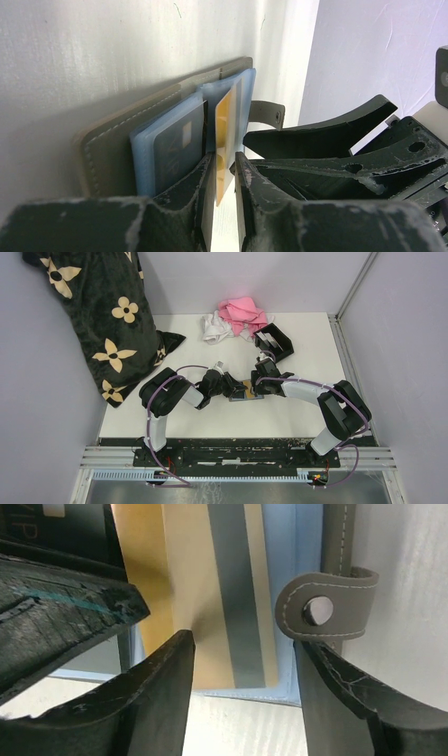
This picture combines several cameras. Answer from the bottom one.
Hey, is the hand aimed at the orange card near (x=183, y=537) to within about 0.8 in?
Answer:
No.
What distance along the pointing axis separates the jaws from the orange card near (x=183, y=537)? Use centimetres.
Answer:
2.3 cm along the approach axis.
